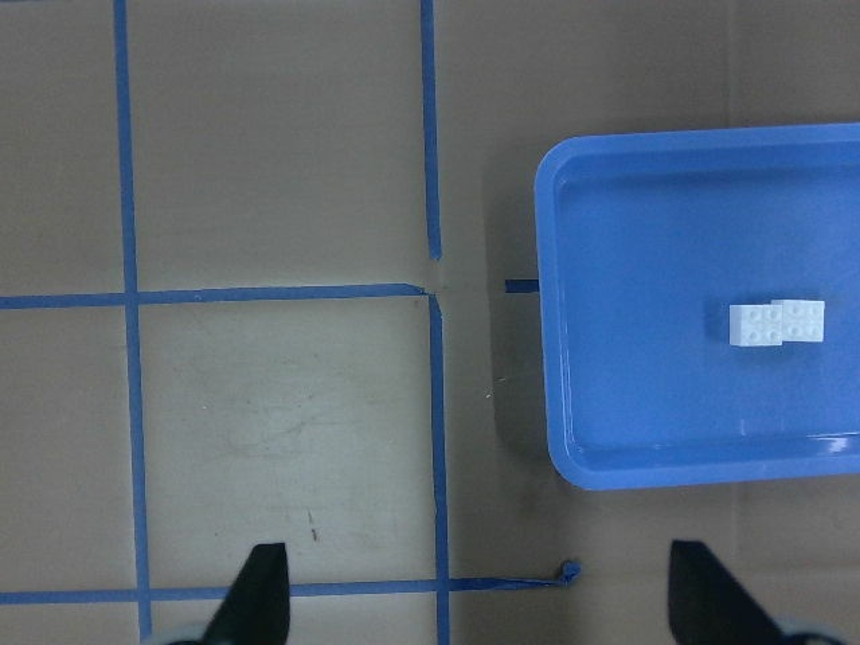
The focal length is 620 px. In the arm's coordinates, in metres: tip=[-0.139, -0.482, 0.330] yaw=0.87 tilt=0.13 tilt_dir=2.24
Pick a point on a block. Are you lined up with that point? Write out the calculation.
Block: at (754, 323)
Spot straight below the gripper: (443, 401)
Gap right in the picture ≈ 0.240 m
Gap up in the picture ≈ 0.056 m
Picture right, in the arm's axes = (cos(yaw), sin(yaw)) = (cos(0.87), sin(0.87)) = (0.645, 0.764)
Picture up, in the arm's axes = (-sin(yaw), cos(yaw)) = (-0.764, 0.645)
Move = gap right × picture right + gap up × picture up = 0.240 × (0.645, 0.764) + 0.056 × (-0.764, 0.645) = (0.112, 0.219) m
Goal = tip + move = (-0.139, -0.482) + (0.112, 0.219) = (-0.027, -0.263) m
Distance to move = √(0.112² + 0.219²) = 0.246 m
Lined up (within 0.02 m)? 0.246 ≥ 0.02, so no
